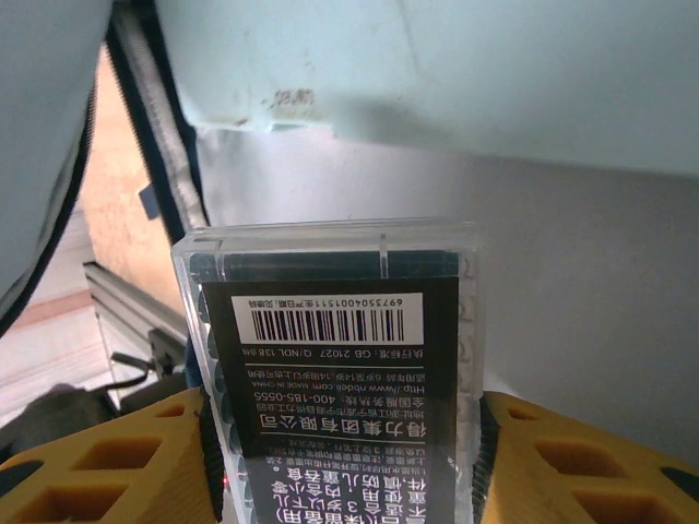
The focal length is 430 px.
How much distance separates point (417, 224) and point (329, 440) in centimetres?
4.6

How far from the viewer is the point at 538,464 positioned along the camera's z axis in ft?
0.214

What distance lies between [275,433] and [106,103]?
0.382 m

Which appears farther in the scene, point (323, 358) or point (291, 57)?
point (291, 57)

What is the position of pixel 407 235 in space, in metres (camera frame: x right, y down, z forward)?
(0.010, -0.004, 0.073)

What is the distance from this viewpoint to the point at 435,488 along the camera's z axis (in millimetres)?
87

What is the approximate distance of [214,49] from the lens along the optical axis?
0.497 ft

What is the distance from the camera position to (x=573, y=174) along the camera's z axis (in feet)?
0.314

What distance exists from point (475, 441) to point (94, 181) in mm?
481

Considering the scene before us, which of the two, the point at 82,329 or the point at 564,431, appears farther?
the point at 82,329

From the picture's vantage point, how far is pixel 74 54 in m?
0.142

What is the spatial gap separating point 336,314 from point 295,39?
0.089 m

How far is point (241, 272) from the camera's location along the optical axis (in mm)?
75

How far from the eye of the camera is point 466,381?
0.078 metres

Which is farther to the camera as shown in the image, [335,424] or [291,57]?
[291,57]

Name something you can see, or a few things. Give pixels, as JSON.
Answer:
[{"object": "clear plastic case", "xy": [339, 360]}]

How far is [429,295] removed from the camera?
0.073 m

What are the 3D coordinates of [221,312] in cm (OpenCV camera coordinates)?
(-2.3, 1.0, 7.9)
